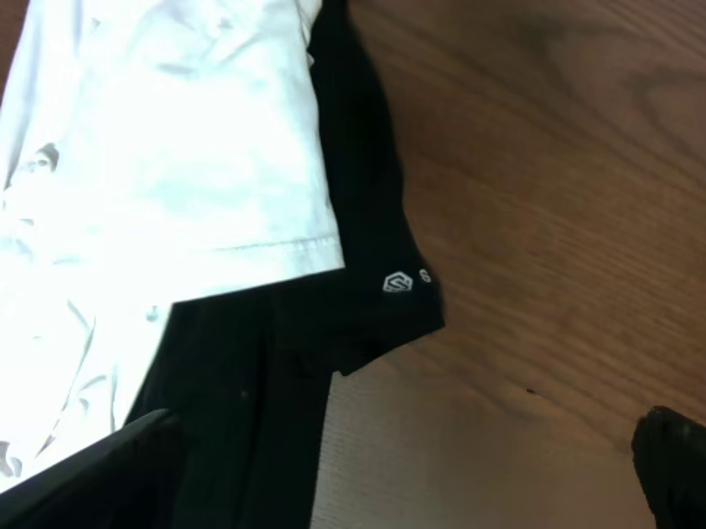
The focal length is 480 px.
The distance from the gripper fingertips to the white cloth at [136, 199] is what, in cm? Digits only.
24.6
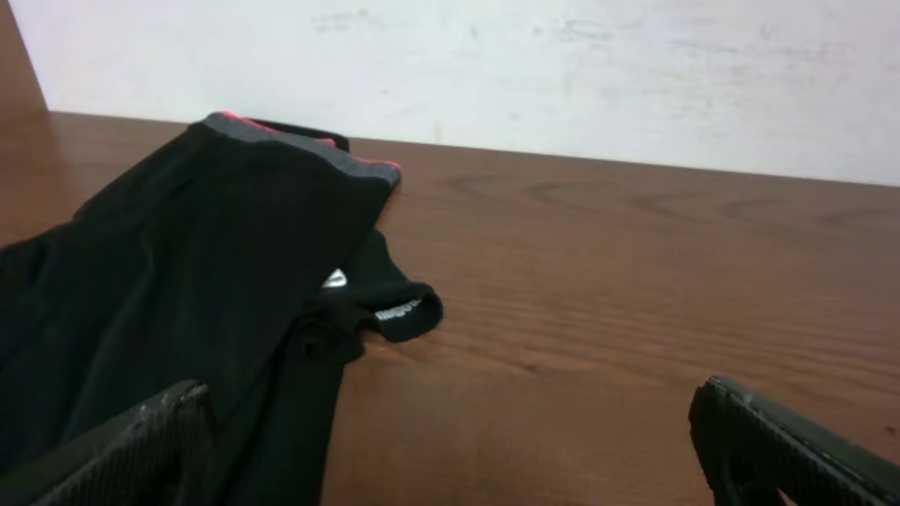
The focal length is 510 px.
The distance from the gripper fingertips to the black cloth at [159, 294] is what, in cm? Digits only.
28.6
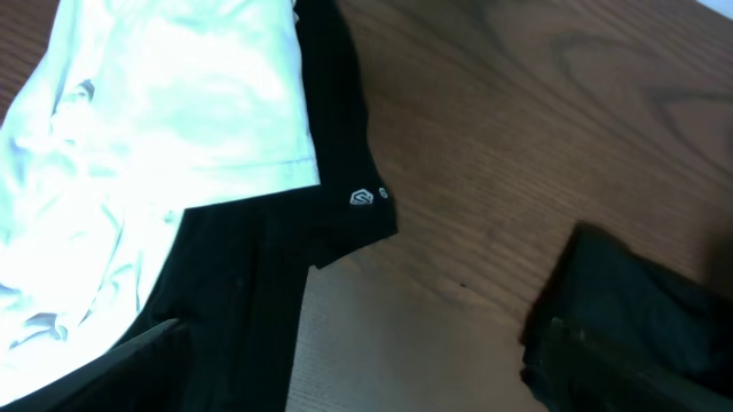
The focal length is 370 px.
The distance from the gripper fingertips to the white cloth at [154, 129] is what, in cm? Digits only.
24.6
